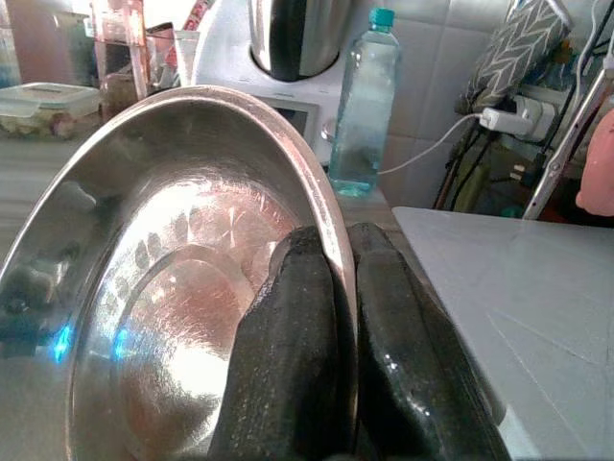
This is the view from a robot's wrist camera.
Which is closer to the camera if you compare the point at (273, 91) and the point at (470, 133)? point at (273, 91)
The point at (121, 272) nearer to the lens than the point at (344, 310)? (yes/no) no
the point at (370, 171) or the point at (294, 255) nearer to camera point at (294, 255)
